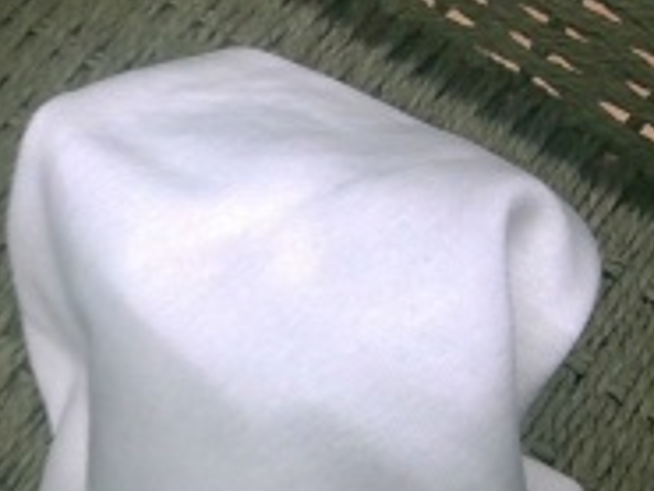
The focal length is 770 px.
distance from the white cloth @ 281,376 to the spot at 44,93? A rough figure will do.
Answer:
13 cm
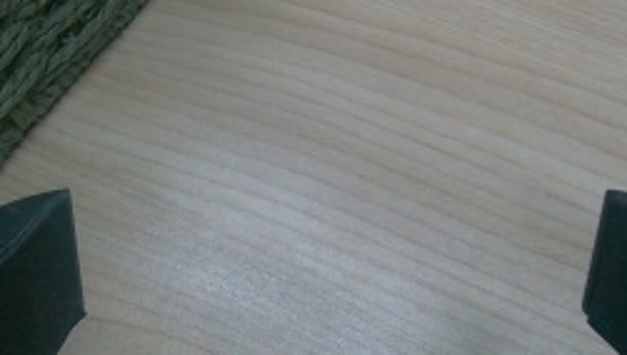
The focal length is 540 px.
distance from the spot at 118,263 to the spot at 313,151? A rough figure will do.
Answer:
6 cm
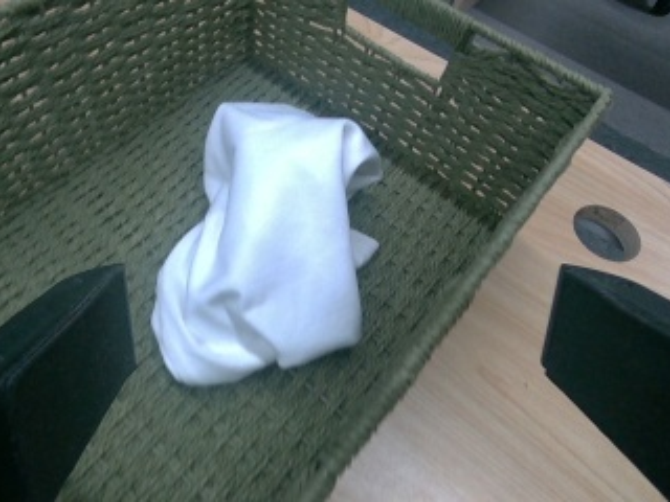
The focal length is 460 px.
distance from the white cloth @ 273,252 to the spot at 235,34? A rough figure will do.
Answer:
22 cm
